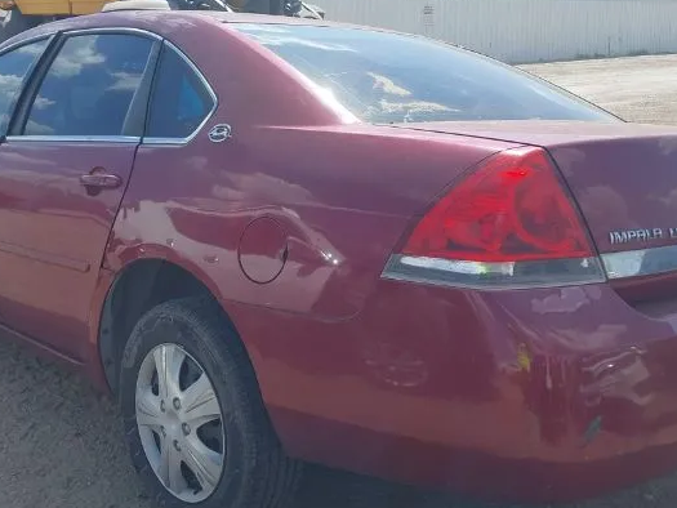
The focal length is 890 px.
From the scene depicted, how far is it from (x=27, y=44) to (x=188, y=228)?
173cm

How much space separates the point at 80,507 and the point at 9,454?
1.68 ft

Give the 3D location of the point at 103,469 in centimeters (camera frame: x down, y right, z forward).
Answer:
(77, -84, 320)

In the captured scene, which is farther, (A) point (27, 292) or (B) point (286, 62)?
(A) point (27, 292)

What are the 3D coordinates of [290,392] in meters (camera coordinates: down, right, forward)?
(0.37, -0.13, 2.39)

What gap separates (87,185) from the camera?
306 centimetres

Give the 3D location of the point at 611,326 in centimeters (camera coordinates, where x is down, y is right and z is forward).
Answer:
(17, 63, 209)

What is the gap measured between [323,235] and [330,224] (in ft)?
0.11

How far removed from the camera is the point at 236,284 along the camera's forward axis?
2.48 metres

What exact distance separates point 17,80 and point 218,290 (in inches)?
73.2

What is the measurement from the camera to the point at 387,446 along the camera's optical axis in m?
2.27

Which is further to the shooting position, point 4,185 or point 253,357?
point 4,185

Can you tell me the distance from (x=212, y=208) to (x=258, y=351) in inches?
17.5

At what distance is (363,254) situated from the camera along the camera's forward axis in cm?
222

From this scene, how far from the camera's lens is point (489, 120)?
9.02 ft

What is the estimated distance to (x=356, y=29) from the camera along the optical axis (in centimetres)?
355

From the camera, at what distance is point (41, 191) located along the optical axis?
3.27 metres

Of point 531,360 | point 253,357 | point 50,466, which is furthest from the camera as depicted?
point 50,466

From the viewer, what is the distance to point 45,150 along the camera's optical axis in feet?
11.0

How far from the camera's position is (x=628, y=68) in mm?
28728

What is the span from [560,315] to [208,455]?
117cm

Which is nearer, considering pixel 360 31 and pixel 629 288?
pixel 629 288

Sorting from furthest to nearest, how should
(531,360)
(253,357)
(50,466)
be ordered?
(50,466) > (253,357) > (531,360)
